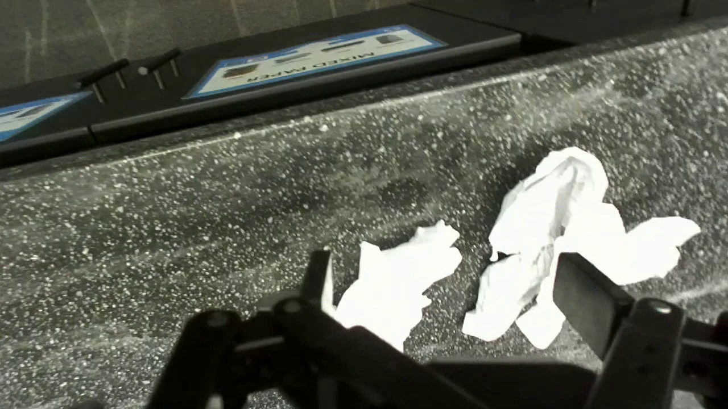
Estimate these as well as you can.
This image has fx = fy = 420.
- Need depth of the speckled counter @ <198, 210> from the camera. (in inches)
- ~11.2 inches
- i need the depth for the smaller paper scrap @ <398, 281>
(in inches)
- ~12.8 inches
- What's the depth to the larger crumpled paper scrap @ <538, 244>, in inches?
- ~12.2 inches
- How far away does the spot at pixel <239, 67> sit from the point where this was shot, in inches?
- ~22.0 inches
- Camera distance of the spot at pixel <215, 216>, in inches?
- ~11.4 inches
